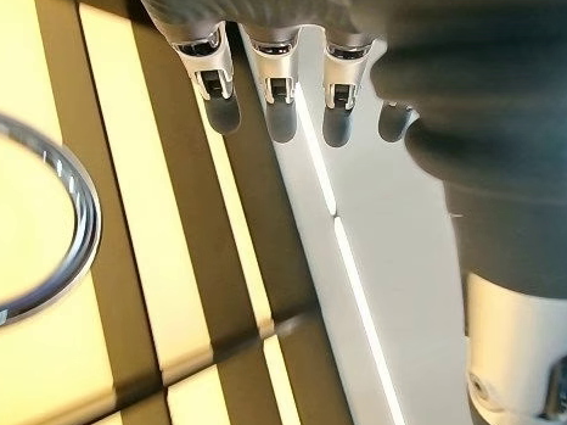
Is pixel column 454, row 85 farther from the camera than pixel column 359, row 57? Answer: no
Depth reading at pixel column 445, row 201? (Unit: inches) Answer: 2.8
farther from camera: pixel column 399, row 22 or pixel column 219, row 73? Answer: pixel column 219, row 73
